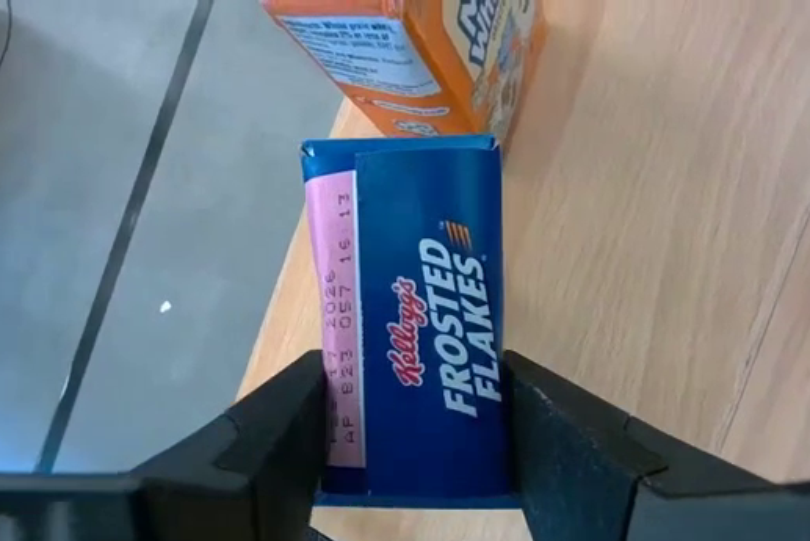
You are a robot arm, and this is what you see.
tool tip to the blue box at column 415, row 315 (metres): 0.023
